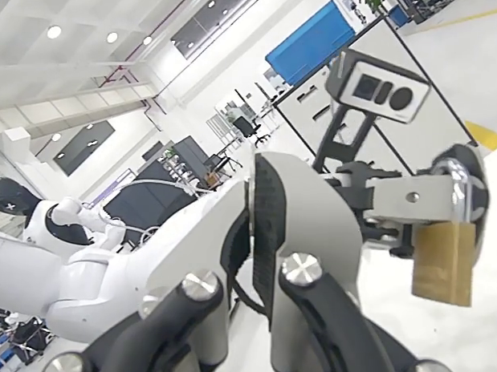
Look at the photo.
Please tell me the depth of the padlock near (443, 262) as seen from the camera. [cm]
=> The distance from the camera to the padlock near (443, 262) is 16.1 cm.
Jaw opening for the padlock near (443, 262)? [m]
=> The real width of the padlock near (443, 262) is roughly 0.025 m.
